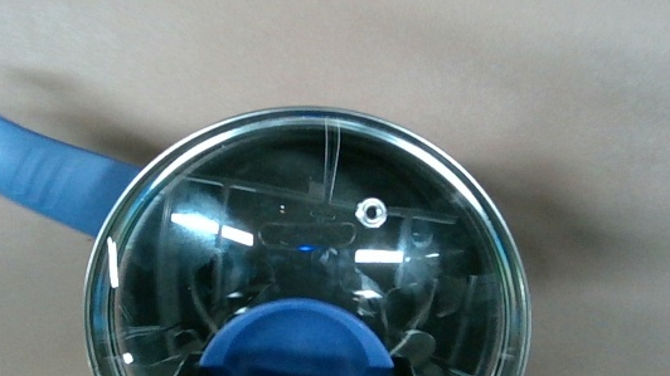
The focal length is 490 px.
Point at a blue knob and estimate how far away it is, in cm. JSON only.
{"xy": [297, 369], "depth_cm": 14.6}
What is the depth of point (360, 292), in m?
0.18
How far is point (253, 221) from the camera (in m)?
0.18
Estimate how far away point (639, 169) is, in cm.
29.1
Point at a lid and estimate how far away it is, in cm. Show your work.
Location: (326, 205)
Endpoints: (95, 249), (524, 282)
Size in pixels = √((524 - 95)² + (282 - 249)²) = 430 px
True size ≈ 16.1 cm
Depth = focal length × true size / size in pixels = 490 × 16.1 / 430 = 18.3 cm
